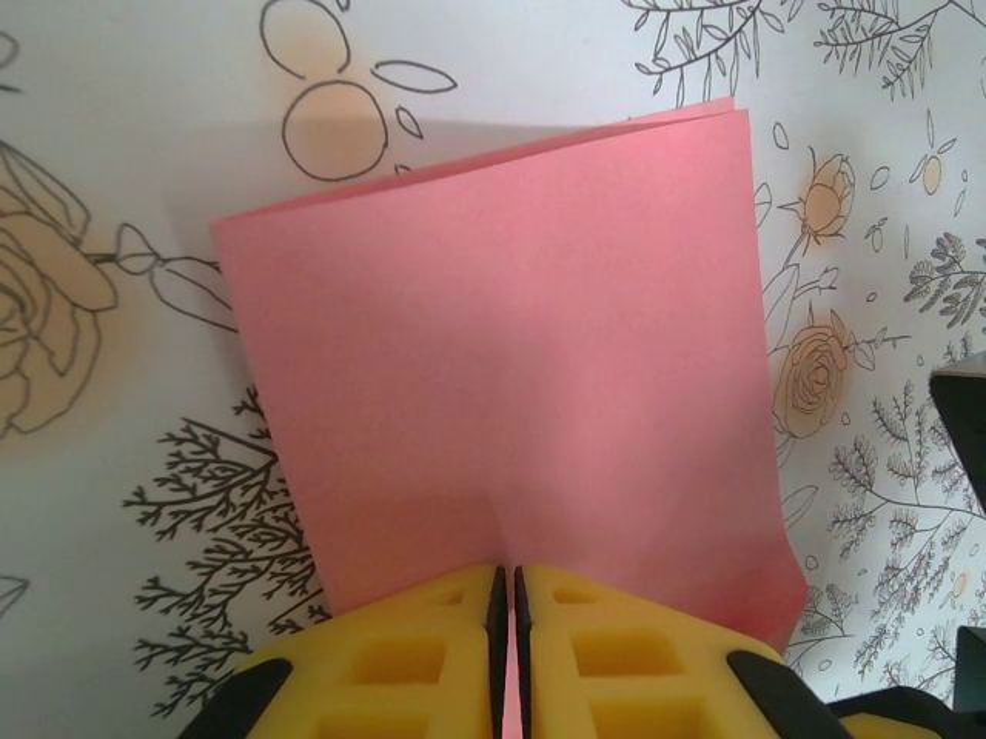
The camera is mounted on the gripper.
hand-frame displacement to the pink paper sheet located at (509, 354) (centimetres; count right and up and forward as positive): 0.0, 3.7, 0.8
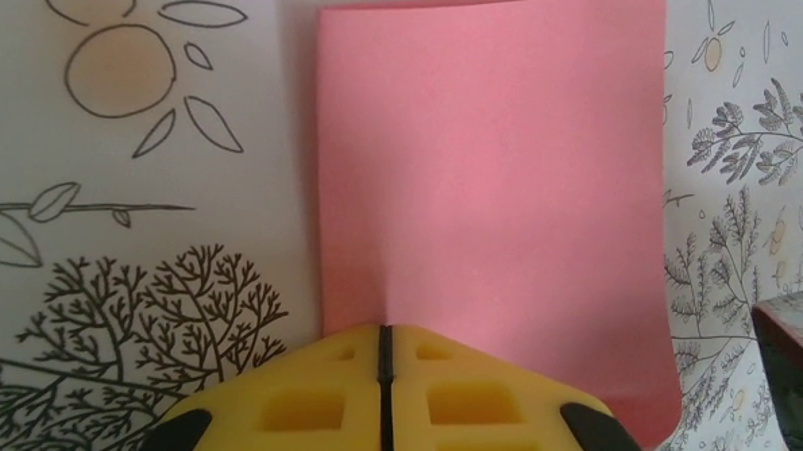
hand-frame displacement to the pink paper sheet located at (493, 208) (centimetres; positive means right and up and forward): 2.0, 1.9, 1.6
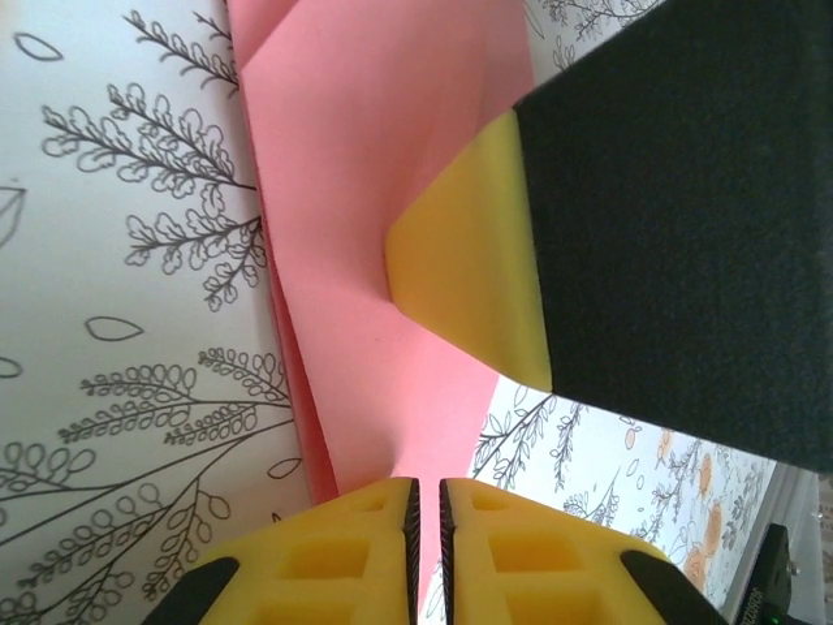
hand-frame displacement to the pink paper sheet located at (366, 91) (centimetres; positive means right and up and forward): -1.3, 6.8, 4.1
